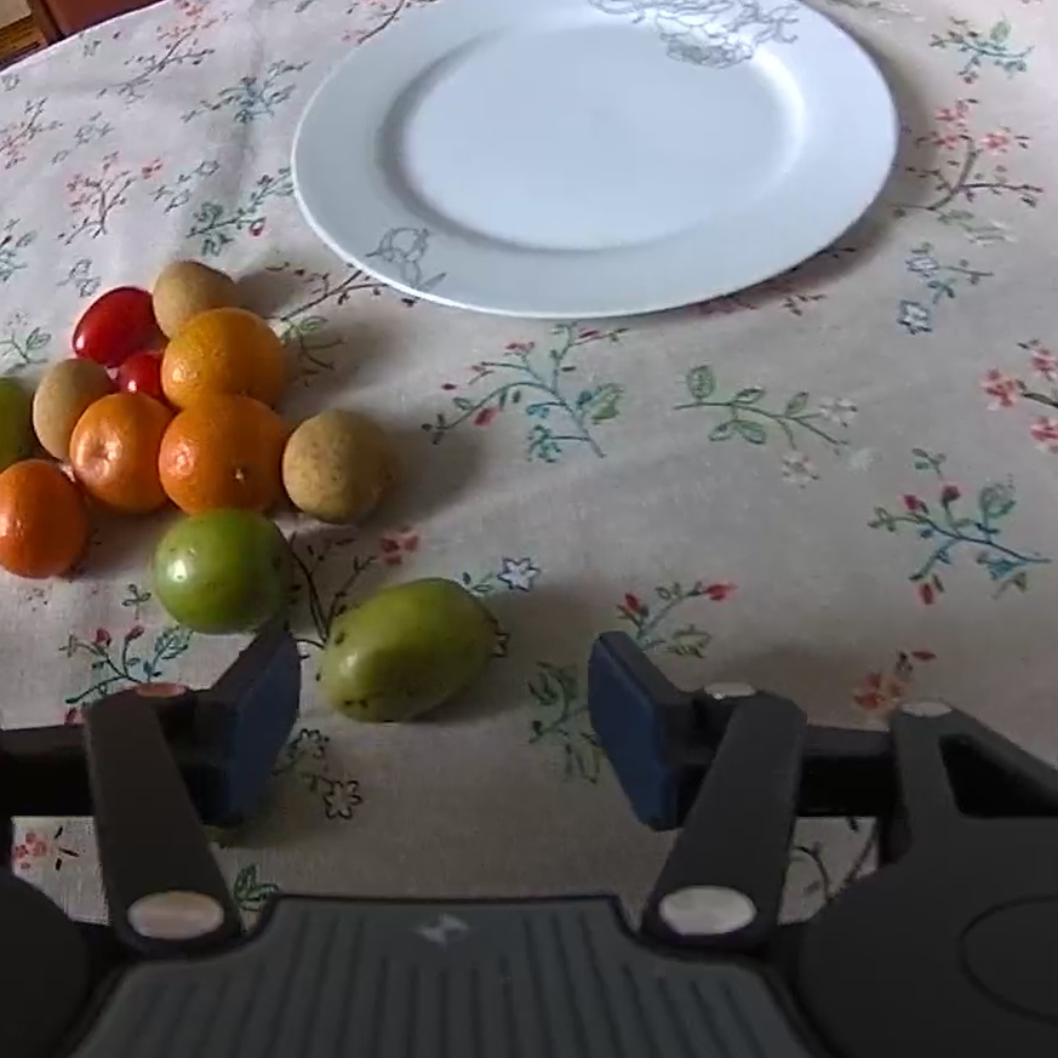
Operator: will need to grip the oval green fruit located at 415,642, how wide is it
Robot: approximately 2.6 cm
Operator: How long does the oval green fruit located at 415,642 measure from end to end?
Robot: approximately 3.7 cm
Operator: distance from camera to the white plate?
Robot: approximately 28.7 cm
